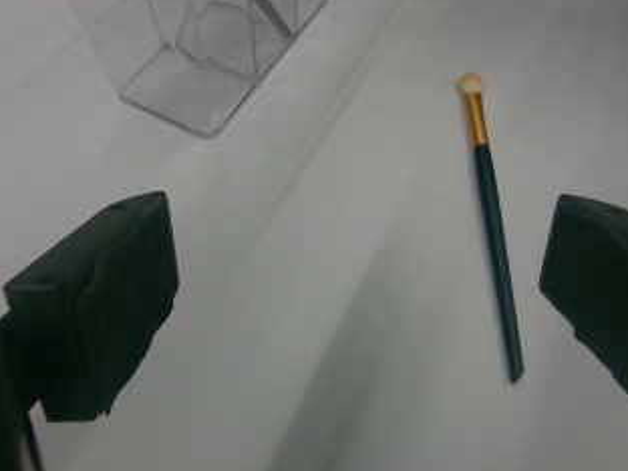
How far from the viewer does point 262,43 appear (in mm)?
213

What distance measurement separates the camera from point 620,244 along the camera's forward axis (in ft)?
0.24

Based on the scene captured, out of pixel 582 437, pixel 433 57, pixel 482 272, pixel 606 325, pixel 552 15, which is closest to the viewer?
pixel 606 325

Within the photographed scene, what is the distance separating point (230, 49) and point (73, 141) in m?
0.09

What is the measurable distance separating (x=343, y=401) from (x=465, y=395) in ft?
0.15

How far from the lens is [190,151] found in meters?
0.21

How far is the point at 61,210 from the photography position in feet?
0.64

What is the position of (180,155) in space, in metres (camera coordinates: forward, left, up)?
(0.209, 0.063, 0.038)

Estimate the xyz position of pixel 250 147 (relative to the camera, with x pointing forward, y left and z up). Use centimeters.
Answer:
(21.2, 3.0, 4.2)

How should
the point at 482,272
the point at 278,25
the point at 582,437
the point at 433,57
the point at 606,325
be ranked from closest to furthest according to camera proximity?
the point at 606,325 → the point at 582,437 → the point at 482,272 → the point at 278,25 → the point at 433,57

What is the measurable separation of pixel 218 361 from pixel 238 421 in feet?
0.08

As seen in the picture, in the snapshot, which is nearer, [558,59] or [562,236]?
[562,236]

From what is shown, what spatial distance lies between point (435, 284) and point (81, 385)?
144mm

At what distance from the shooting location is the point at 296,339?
0.17 meters

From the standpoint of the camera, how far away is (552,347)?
17.2 centimetres

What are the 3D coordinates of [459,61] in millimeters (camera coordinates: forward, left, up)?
(244, -83, 99)

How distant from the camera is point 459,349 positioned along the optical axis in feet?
0.56

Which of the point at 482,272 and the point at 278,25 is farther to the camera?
the point at 278,25

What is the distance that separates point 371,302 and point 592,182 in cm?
12.9

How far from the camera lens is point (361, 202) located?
0.656ft

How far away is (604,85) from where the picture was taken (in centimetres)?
23.9

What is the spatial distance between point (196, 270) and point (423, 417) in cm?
10.6
